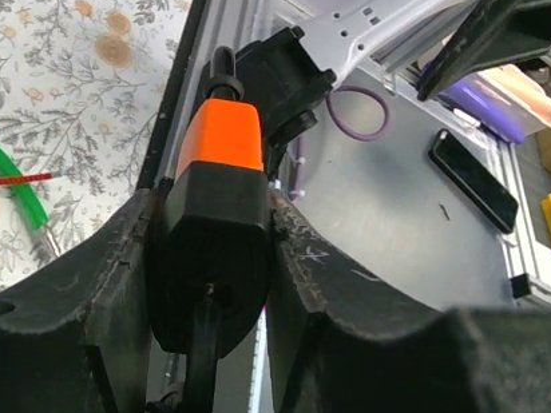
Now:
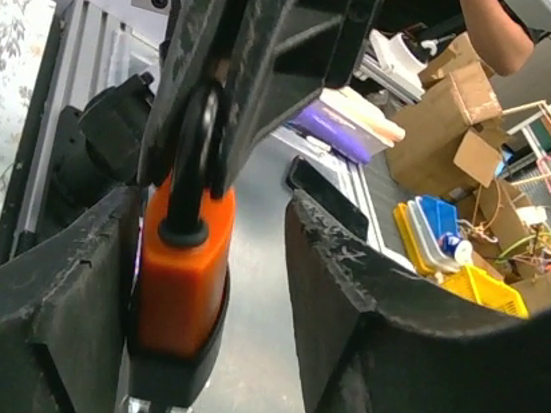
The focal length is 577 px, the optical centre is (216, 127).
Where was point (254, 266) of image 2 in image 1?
[388, 237]
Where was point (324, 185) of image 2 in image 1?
[470, 162]
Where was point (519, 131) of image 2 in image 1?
out of view
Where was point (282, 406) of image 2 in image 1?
hidden
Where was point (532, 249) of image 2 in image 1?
out of view
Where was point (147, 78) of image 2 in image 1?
[298, 32]
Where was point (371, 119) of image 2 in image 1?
[530, 96]
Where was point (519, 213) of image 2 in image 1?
out of view
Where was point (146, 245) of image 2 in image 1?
moved
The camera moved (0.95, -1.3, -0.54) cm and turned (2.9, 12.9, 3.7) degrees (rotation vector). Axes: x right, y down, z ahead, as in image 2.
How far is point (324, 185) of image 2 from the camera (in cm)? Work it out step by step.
Match in image 1: (470, 162)
Lens distortion: small
With the camera's turn undone = (470, 162) rotated by (-2.9, -12.9, -3.7) degrees = (330, 177)
Disparity in y = 177 - 185 = -8 px, too small to triangulate
Depth: about 89.7 cm
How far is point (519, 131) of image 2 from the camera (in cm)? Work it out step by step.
Match in image 1: out of view, so can't triangulate
Depth: about 405.7 cm
